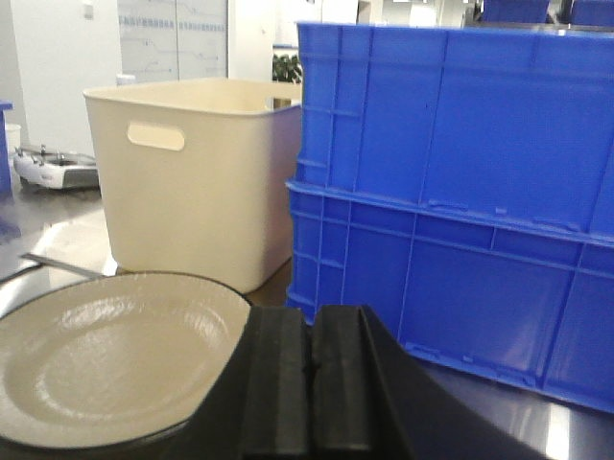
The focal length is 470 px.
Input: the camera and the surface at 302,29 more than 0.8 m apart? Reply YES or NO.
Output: NO.
